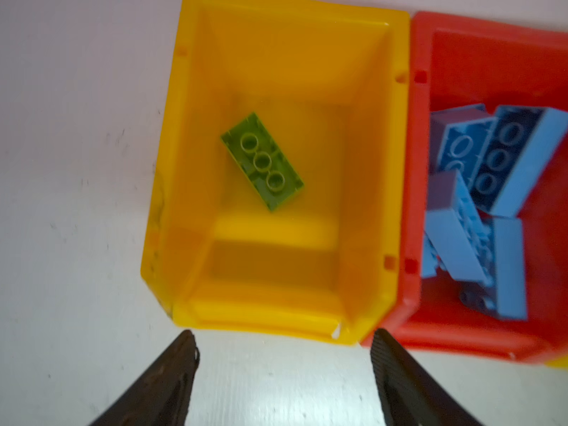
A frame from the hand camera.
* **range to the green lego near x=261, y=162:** 7 inches
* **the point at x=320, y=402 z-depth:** 7 inches
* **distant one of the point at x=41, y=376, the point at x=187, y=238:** the point at x=41, y=376
